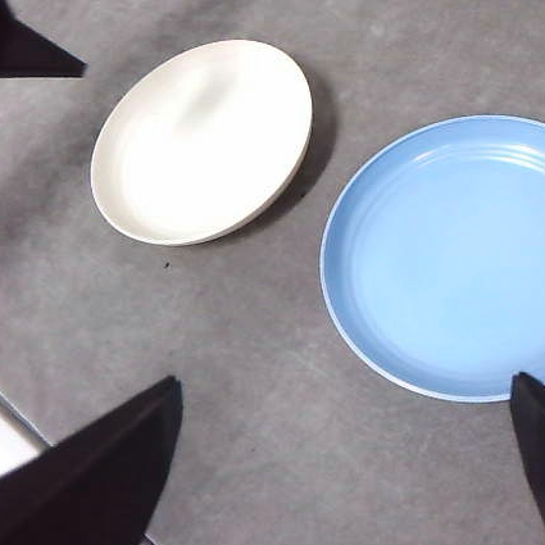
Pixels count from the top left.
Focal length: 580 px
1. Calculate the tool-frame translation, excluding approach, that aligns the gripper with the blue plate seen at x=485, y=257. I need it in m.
right by 0.092m, then down by 0.068m
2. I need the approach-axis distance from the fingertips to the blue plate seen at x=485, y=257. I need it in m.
0.252m
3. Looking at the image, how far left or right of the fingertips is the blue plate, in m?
right by 0.092m
